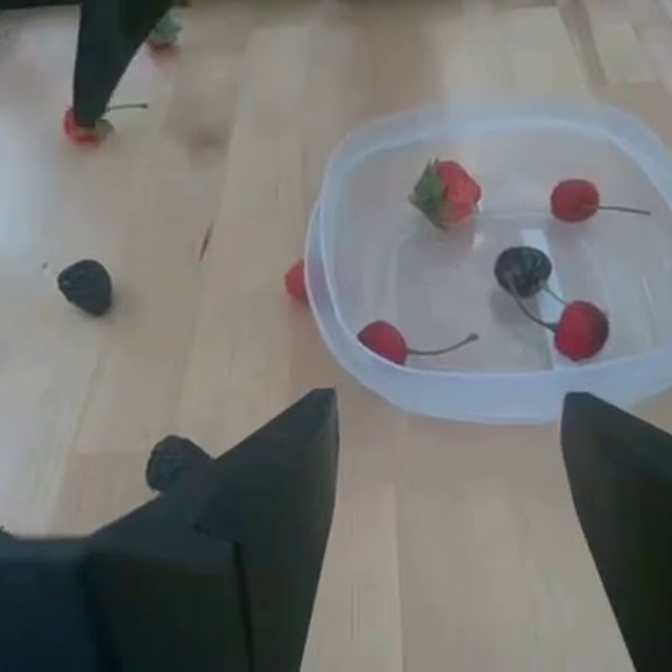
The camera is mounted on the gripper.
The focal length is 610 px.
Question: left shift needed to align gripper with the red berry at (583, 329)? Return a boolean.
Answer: False

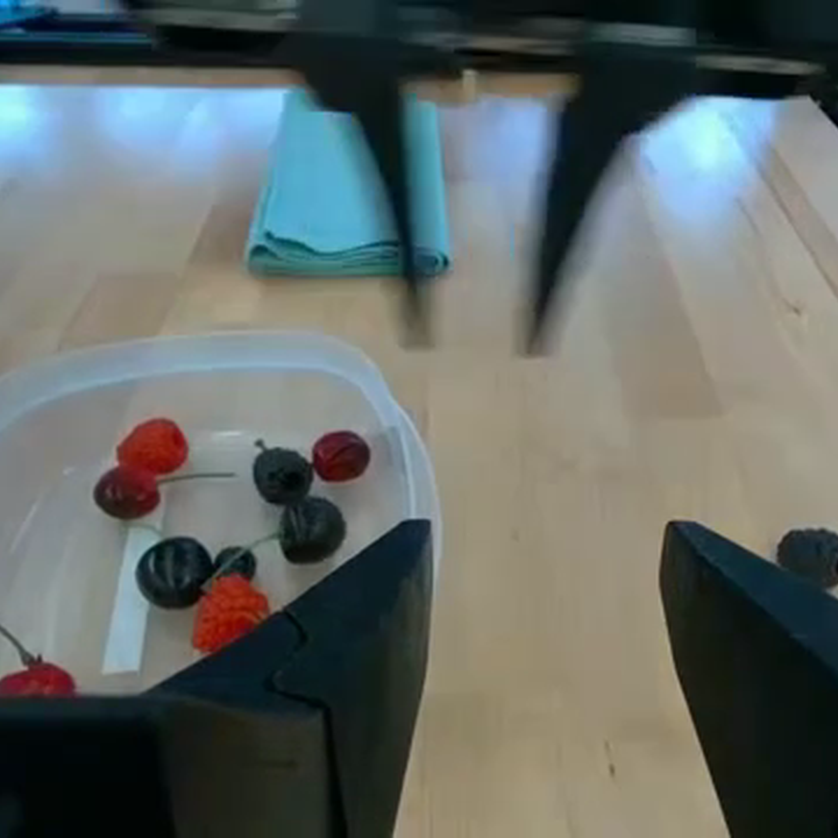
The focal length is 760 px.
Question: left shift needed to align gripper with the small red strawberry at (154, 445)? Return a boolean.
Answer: True

